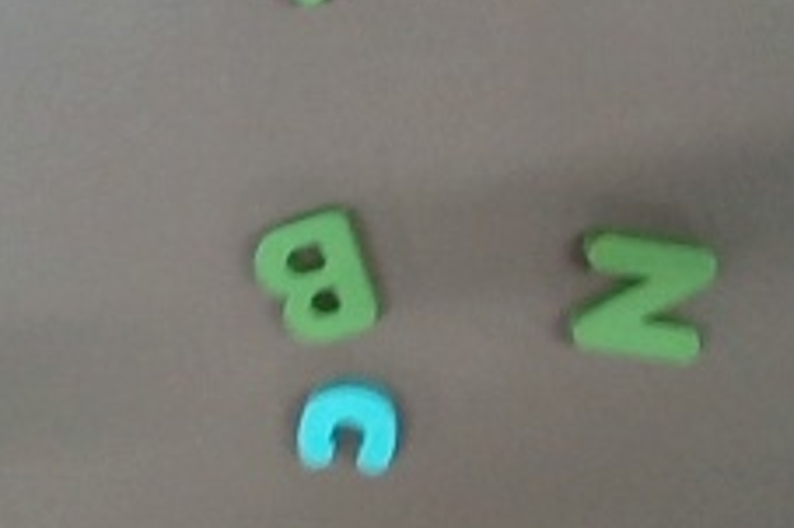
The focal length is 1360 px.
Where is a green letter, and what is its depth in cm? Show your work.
Position in the image: (620, 323)
Endpoints: (633, 354), (652, 240)
Apparent span = √((652 - 633)² + (354 - 240)²) = 116 px
Physical span ≈ 3.0 cm
Depth = focal length × physical span / apparent span = 1360 × 3.0 / 116 = 35.2 cm
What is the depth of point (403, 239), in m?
0.338
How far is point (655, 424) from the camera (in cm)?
34.8
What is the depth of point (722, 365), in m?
0.344
